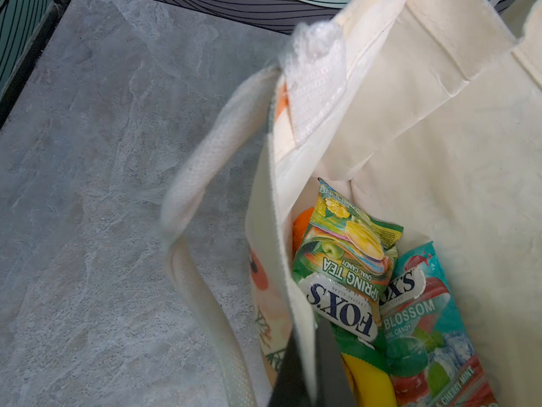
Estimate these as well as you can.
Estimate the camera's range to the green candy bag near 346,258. Estimated at 0.276 metres.
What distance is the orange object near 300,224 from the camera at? Approximately 0.289 metres.
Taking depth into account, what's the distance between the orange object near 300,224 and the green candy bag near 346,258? Around 0.057 metres, point to point.
